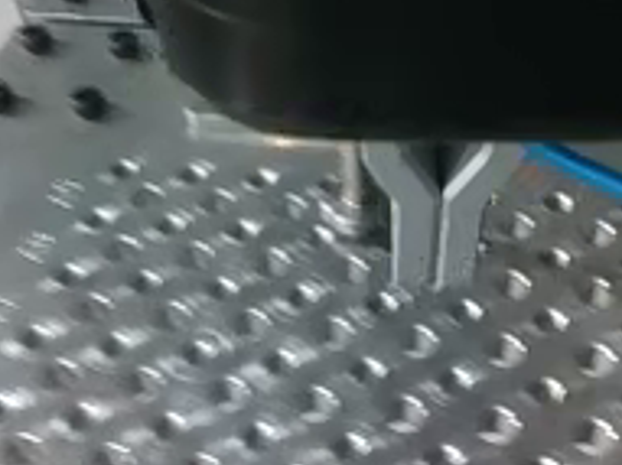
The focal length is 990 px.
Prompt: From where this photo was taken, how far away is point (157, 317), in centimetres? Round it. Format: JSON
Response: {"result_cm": 24}

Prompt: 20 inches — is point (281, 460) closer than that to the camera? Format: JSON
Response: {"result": true}

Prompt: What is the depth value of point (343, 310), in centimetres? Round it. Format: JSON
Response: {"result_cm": 24}

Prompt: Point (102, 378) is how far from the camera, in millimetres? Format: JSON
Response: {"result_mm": 230}

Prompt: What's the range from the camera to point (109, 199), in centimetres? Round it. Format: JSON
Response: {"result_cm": 27}

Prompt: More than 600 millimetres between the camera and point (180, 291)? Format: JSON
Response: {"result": false}

